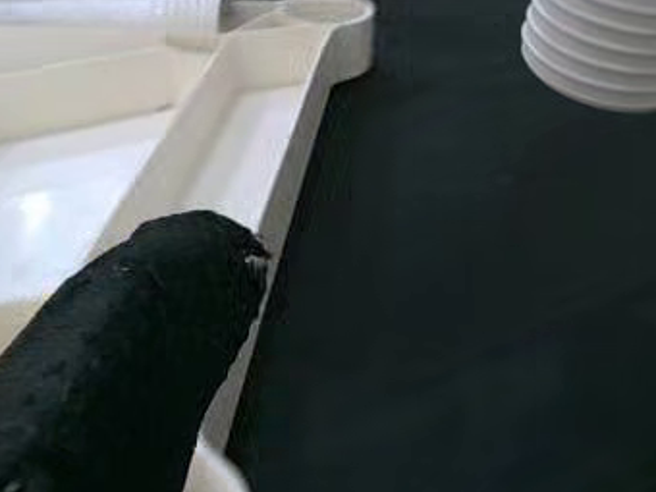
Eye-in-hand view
deeper object, the point at <516, 325> vs the point at <552, 58>: point at <516, 325>
the point at <97, 45> depth (centimeters): 45
the point at <355, 66> depth value (centimeters): 46
